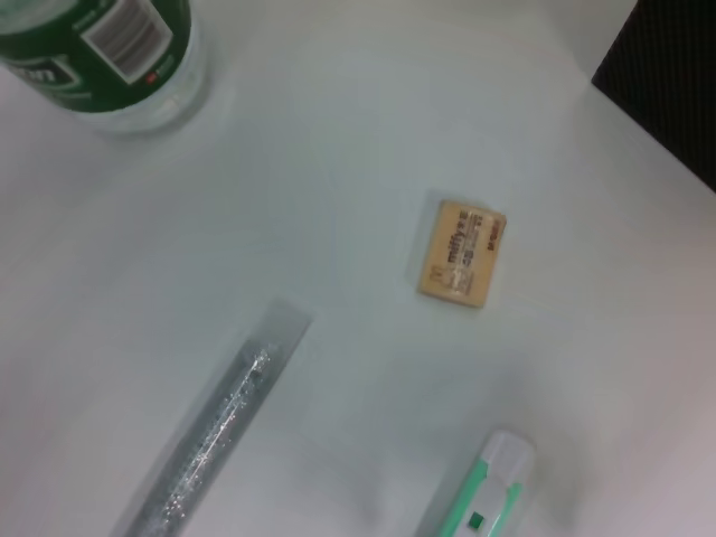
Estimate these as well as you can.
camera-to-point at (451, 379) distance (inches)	8.8
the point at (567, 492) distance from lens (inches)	8.5
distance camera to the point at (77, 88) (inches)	7.8
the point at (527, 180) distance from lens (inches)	9.2
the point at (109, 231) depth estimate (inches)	9.5
